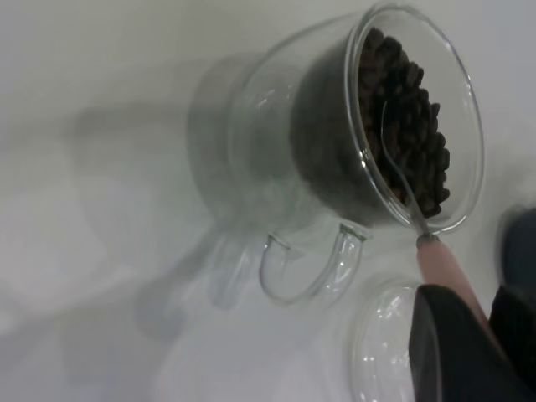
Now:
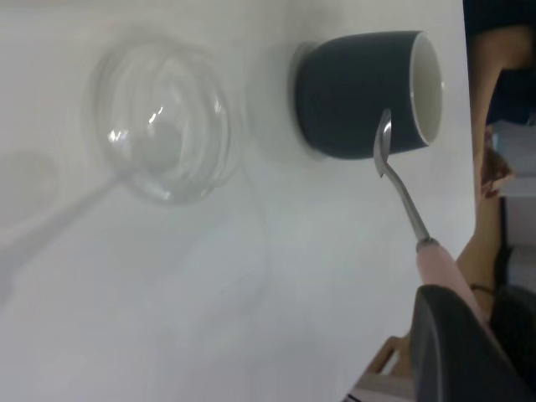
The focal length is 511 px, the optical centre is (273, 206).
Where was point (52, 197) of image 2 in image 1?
out of view
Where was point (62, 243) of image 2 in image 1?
out of view
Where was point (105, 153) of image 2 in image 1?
out of view
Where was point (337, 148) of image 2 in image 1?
out of view
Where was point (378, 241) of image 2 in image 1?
out of view
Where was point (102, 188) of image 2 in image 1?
out of view
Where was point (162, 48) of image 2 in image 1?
[386, 290]
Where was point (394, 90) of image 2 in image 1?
out of view
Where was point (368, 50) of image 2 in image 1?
out of view
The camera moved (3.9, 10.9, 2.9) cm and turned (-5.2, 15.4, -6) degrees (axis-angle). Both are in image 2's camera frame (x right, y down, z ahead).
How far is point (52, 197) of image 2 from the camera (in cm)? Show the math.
Match in image 1: out of view, so can't triangulate
Estimated depth ≈ 22.3 cm
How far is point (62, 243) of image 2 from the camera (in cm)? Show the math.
Match in image 1: out of view, so can't triangulate
Estimated depth ≈ 22.7 cm
